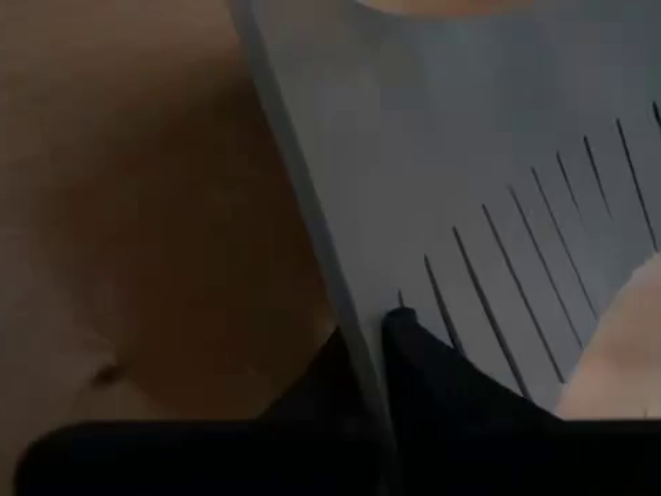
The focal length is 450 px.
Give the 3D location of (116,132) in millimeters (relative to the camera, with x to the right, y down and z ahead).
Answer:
(-53, -29, 111)

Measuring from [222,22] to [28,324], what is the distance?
0.341ft

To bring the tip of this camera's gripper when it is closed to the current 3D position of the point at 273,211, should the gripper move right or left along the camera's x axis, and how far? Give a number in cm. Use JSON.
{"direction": "left", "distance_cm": 3.0}

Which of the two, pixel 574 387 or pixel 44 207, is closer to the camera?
pixel 44 207

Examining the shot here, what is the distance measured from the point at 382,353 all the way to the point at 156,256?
0.060 m

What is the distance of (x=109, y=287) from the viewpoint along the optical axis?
0.102 meters

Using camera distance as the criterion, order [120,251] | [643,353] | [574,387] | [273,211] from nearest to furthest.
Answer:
[120,251], [273,211], [574,387], [643,353]

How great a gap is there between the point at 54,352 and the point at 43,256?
20 mm

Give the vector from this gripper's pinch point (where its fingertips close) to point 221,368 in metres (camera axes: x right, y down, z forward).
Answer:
(-0.040, 0.011, 0.005)

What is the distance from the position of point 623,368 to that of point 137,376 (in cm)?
29.3

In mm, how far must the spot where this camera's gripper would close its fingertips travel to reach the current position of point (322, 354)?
33

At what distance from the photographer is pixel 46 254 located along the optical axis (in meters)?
0.096

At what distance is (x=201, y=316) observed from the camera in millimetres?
114

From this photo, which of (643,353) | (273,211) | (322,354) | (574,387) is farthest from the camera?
(643,353)

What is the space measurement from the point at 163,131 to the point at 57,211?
0.035 m

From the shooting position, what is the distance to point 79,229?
0.101 metres

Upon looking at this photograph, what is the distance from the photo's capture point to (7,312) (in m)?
0.089

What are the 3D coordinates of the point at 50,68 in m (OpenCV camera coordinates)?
(-0.066, -0.042, 0.105)

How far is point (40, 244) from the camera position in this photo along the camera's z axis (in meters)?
0.095

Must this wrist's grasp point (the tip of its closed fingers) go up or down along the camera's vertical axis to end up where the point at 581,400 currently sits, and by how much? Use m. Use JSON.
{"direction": "down", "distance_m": 0.061}

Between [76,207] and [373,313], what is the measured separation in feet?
0.235

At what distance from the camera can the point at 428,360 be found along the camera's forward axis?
76mm

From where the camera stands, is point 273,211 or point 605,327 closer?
point 273,211

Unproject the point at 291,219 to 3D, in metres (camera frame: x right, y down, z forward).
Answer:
(-0.012, -0.009, 0.139)

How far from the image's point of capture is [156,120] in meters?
0.119

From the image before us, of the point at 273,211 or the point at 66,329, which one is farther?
the point at 273,211

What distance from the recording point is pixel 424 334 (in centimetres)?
8.9
